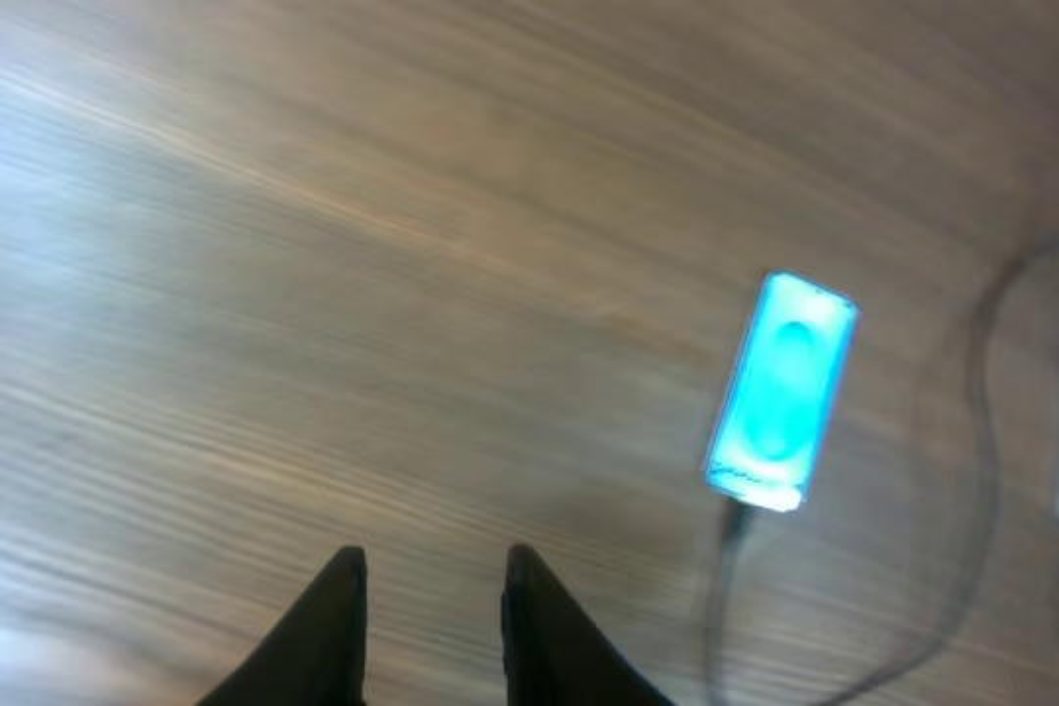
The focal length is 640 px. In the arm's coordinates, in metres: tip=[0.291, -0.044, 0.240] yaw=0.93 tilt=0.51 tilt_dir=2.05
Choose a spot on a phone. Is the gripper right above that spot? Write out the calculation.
Phone: at (795, 352)
Spot straight below the gripper: (325, 415)
Error right in the picture: about 0.301 m
Error up in the picture: about 0.038 m
Picture right, in the arm's axes = (cos(yaw), sin(yaw)) = (cos(0.93), sin(0.93)) = (0.598, 0.802)
Picture up, in the arm's axes = (-sin(yaw), cos(yaw)) = (-0.802, 0.598)
Move = error right * picture right + error up * picture up = 0.301 * (0.598, 0.802) + 0.038 * (-0.802, 0.598) = (0.150, 0.264) m
New position = tip + move = (0.291, -0.044) + (0.150, 0.264) = (0.441, 0.220) m
Distance to move = sqrt(0.150^2 + 0.264^2) = 0.304 m
Lined up (within 0.02 m)? 0.304 >= 0.02, so no
